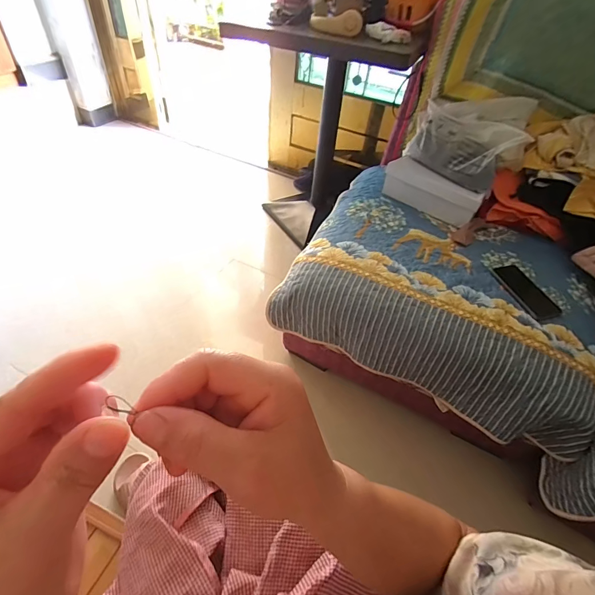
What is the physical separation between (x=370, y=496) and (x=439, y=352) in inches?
24.36

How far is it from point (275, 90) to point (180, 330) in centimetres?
122.1

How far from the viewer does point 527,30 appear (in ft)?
2.967

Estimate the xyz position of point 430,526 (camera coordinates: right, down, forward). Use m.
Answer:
(0.103, 0.179, 0.273)

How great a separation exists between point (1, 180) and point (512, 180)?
2217mm

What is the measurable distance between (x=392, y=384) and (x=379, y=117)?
136.4 centimetres

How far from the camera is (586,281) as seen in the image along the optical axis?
0.923 m

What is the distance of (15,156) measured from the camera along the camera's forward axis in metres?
1.879

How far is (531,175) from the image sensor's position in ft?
3.240

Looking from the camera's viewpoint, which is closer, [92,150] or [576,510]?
[576,510]

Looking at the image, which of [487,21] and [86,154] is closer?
[487,21]

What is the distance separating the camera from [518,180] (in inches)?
39.23

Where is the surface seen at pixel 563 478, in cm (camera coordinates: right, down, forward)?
(55.9, 38.4, 75.2)

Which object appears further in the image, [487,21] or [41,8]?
[41,8]

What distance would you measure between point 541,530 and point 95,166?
249.7 centimetres

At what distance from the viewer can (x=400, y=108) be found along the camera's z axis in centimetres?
120.6

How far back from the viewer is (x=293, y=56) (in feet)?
5.212

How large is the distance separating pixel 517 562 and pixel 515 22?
1148mm

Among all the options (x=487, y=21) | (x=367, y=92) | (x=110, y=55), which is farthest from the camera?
(x=110, y=55)

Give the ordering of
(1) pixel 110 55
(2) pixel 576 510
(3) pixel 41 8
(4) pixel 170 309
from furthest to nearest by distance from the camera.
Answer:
(1) pixel 110 55 → (3) pixel 41 8 → (4) pixel 170 309 → (2) pixel 576 510

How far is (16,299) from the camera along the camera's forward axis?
1226 millimetres

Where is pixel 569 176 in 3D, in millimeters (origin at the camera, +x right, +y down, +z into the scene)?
(681, -300, 929)

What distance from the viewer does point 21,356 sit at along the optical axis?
1.022m
